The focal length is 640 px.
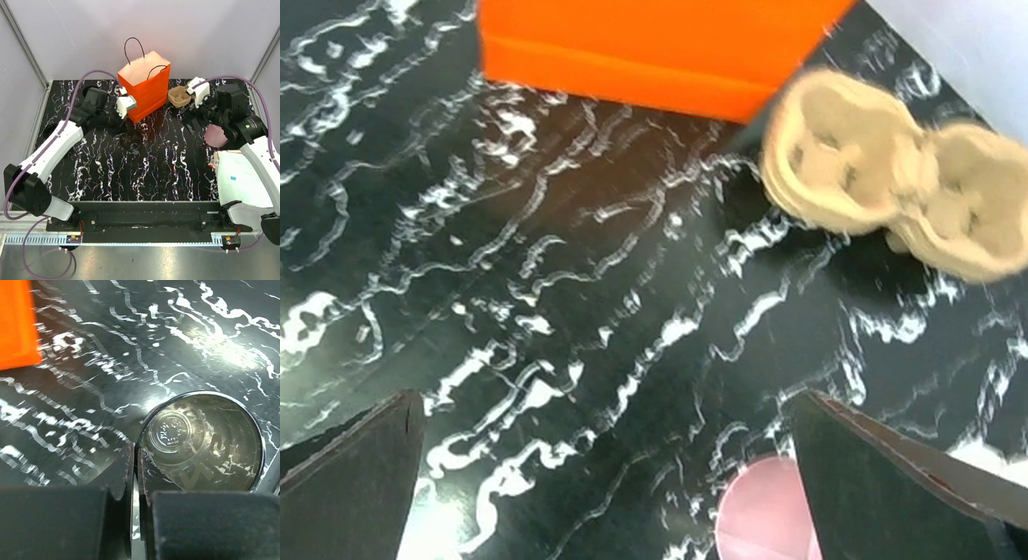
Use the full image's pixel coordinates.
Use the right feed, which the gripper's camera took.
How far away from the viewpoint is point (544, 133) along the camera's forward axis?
48.4cm

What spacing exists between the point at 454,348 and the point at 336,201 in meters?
0.131

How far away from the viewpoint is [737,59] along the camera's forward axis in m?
0.444

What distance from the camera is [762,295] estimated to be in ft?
1.628

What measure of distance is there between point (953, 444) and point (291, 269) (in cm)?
50.4

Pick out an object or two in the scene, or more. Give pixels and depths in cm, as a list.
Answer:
- bag (656,3): 39.0 cm

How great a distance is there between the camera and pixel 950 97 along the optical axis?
1.943ft

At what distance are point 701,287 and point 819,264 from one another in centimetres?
10.1

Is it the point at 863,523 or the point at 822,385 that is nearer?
the point at 863,523

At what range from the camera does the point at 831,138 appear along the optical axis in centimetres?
51.0

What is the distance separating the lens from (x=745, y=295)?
0.493 metres

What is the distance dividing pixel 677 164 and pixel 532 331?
17.3cm

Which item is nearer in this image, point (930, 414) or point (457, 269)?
point (457, 269)

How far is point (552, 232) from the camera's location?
1.529 feet

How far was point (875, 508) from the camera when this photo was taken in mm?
103

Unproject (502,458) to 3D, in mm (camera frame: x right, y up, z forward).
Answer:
(-102, -119, 418)

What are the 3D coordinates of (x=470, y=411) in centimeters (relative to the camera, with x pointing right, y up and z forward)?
(-12.3, -8.9, 42.0)
